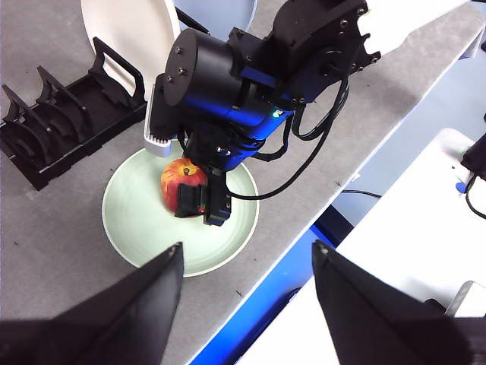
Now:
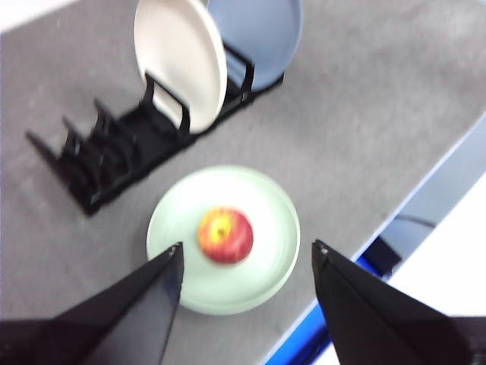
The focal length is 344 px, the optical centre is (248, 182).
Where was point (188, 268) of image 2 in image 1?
[147, 237]
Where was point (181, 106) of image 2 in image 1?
[133, 76]
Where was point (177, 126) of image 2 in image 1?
[130, 96]
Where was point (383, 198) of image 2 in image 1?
[337, 165]
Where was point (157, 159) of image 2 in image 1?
[110, 129]
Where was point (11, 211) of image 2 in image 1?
out of view
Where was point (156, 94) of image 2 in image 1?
[107, 64]
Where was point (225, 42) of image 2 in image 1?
[178, 9]
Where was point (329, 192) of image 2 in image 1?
[286, 160]
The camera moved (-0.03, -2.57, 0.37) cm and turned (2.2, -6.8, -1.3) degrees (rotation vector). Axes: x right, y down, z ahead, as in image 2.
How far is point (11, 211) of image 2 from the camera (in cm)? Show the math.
In image 1: out of view, so can't triangulate
Estimated depth: about 49.7 cm
